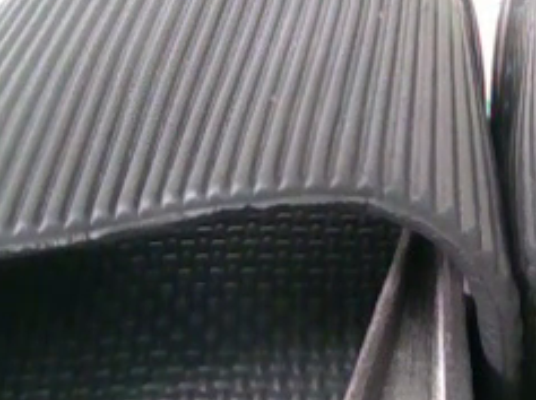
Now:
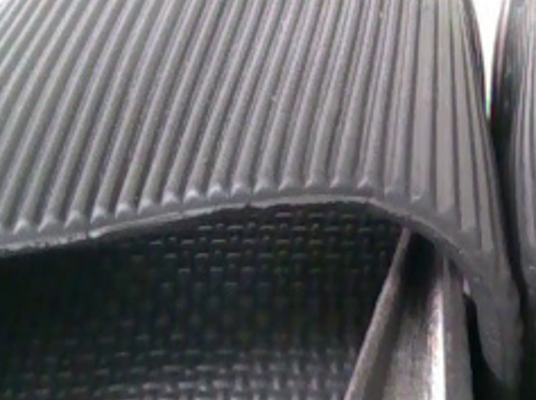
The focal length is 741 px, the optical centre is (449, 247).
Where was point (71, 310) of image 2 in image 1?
on the gripper
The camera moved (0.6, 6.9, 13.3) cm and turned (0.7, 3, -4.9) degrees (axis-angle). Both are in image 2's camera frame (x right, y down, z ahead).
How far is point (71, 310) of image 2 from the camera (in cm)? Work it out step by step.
Match in image 1: it moves with the camera, so can't triangulate
Depth ~ 9.8 cm
